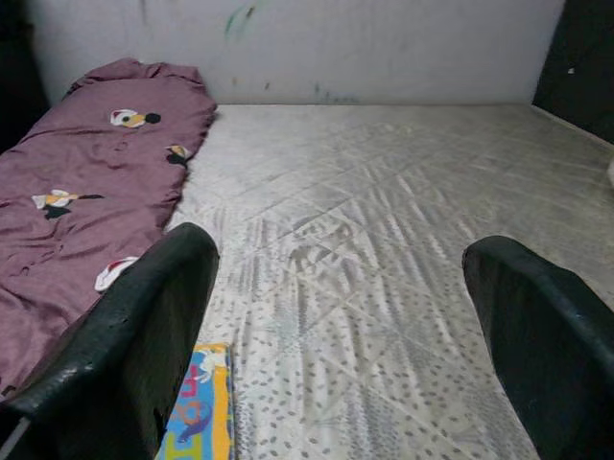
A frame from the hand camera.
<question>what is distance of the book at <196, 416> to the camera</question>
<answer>42.6 cm</answer>
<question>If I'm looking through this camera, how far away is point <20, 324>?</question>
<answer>46.9 cm</answer>
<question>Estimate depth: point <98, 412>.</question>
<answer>5.5 cm</answer>
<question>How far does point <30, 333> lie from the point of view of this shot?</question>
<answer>45.5 cm</answer>
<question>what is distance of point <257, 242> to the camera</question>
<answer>70.6 cm</answer>
